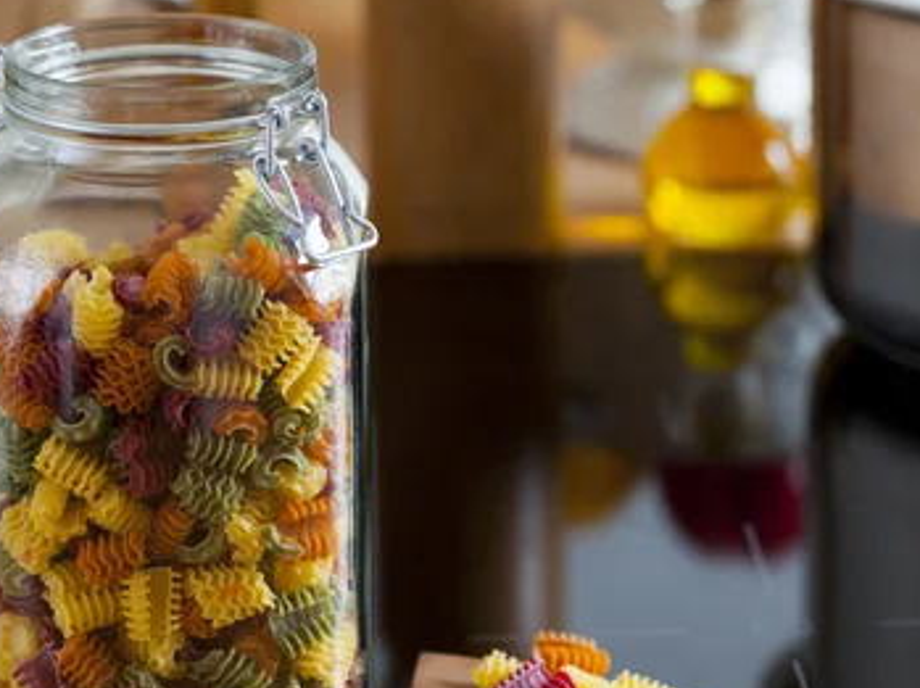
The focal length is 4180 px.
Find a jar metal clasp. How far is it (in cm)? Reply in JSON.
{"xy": [307, 156], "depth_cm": 126.7}
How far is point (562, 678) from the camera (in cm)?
130.3
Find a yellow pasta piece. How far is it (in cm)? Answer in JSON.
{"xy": [220, 225], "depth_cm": 123.5}
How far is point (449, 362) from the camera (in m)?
1.626
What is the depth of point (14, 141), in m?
1.269
